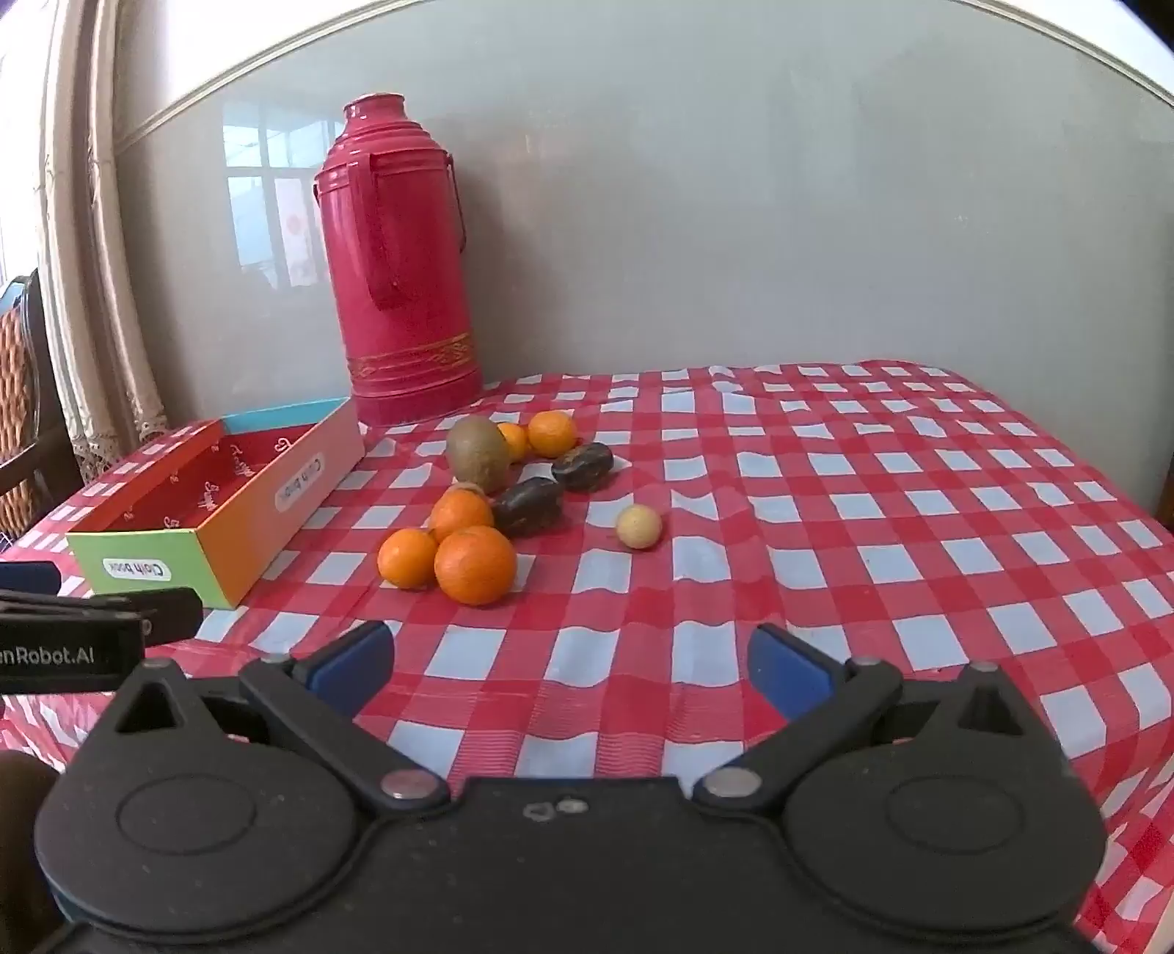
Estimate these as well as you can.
How wide is the pale round fruit located at (637, 528) from the gripper's point of view (m)? Answer in JSON.
=> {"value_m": 0.025}
Depth to the small orange mandarin located at (475, 561), please. I need it in m. Answer in JSON.
=> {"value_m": 0.264}
What distance is the pale round fruit located at (637, 528) from the camera at (m)? Answer in JSON.
=> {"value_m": 0.295}
Give your best guess for how wide the small orange mandarin located at (475, 561) is. I need it in m. Answer in JSON.
=> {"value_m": 0.042}
